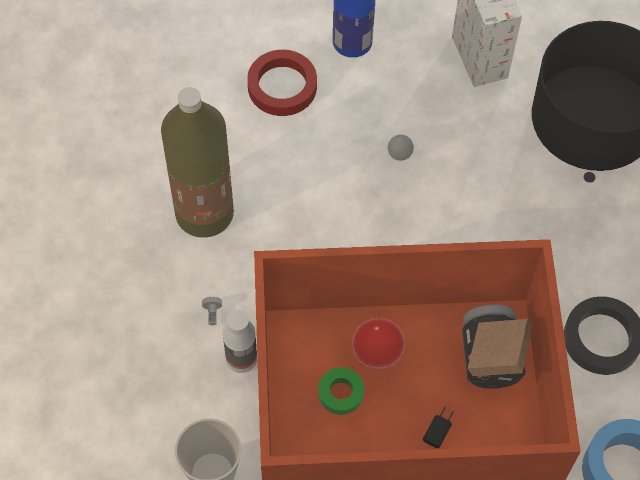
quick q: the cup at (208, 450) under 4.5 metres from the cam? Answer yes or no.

Yes.

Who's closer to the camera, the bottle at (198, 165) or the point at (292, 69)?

The bottle at (198, 165).

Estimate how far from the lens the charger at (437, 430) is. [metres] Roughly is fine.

1.9 metres.

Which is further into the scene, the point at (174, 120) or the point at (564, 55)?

The point at (564, 55).

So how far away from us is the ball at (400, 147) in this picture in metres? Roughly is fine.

2.1 metres.

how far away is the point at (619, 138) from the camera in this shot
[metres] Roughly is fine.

2.1 metres.

